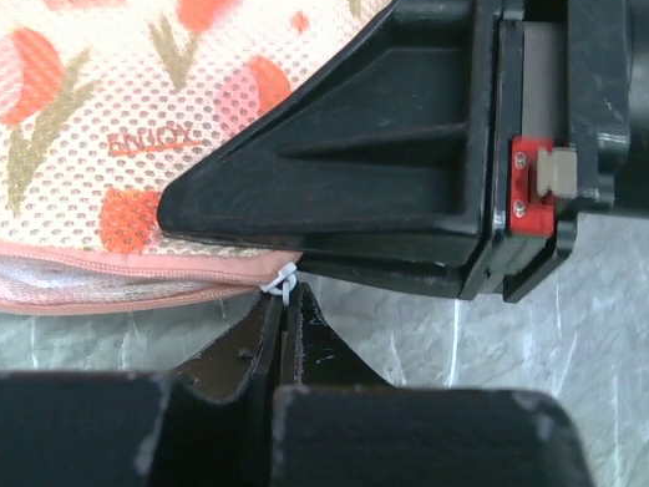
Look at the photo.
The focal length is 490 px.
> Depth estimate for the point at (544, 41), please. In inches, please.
4.0
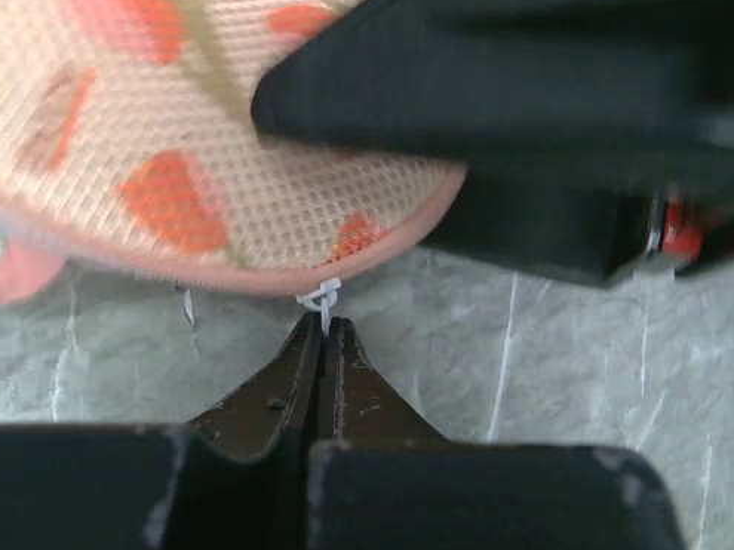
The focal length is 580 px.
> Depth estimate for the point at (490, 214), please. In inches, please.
6.7
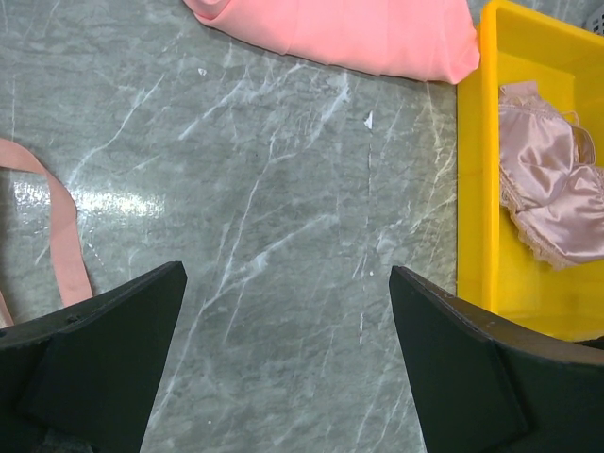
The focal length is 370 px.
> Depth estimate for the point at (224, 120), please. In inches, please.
13.3
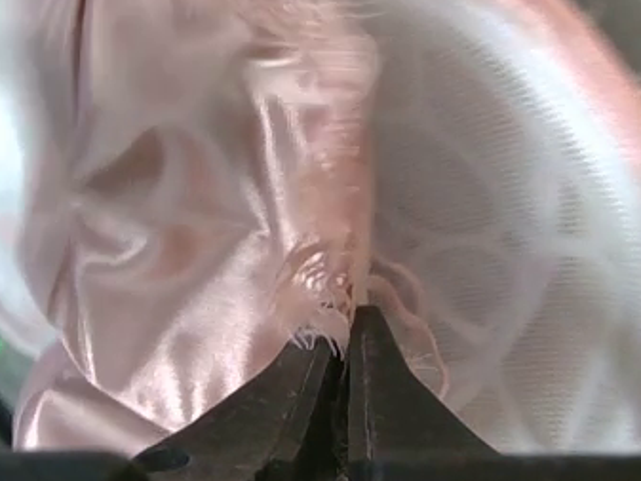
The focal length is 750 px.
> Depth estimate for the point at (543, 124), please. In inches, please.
5.6
